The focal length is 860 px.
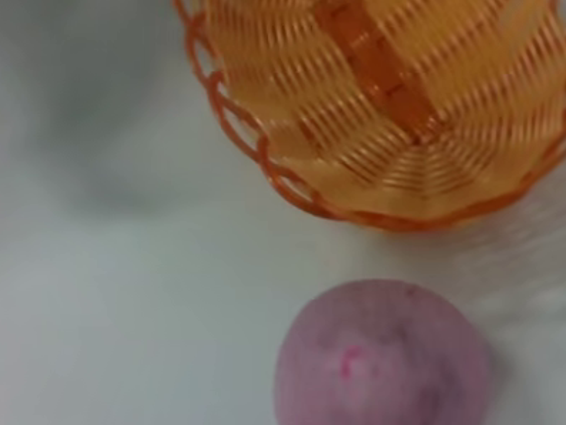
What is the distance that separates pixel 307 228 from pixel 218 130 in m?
0.057

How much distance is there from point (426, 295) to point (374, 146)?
0.072 m

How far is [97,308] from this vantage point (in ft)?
1.049

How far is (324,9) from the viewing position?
0.336m

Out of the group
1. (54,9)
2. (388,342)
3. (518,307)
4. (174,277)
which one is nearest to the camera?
(388,342)

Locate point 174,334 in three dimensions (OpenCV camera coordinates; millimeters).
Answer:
(-39, 43, 309)

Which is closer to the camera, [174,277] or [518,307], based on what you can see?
[518,307]

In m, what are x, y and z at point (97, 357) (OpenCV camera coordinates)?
(-0.066, 0.052, 0.312)

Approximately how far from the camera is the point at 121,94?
355mm

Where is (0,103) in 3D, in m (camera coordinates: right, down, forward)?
(-0.117, -0.045, 0.367)

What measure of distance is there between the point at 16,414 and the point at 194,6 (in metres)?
0.159

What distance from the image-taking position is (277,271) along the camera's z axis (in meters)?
0.309

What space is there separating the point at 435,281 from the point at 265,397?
70 mm

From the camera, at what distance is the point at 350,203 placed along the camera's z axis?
0.275 metres

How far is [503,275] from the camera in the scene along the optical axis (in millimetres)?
289

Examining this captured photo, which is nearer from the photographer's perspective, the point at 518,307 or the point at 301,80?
the point at 518,307

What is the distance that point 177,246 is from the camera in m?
0.323

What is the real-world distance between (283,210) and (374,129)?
45mm

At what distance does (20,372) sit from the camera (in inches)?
12.44

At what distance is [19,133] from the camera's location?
35.9cm

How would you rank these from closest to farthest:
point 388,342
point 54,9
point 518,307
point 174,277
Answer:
point 388,342 < point 518,307 < point 174,277 < point 54,9

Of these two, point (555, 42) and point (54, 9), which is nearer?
point (555, 42)
